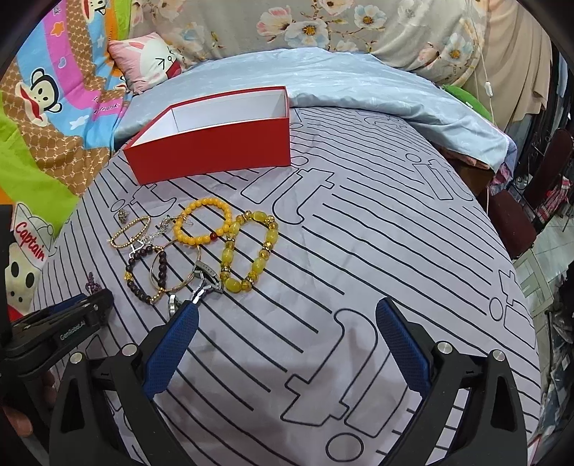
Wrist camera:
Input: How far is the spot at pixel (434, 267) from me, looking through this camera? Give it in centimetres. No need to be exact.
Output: 18
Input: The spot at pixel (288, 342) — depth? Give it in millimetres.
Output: 148
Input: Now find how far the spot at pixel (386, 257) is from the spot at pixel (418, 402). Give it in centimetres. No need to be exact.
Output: 13
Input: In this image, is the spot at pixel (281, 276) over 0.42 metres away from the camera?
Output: No
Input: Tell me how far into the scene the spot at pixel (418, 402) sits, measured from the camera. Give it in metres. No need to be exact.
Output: 0.11
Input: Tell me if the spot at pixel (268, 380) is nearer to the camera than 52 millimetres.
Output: No
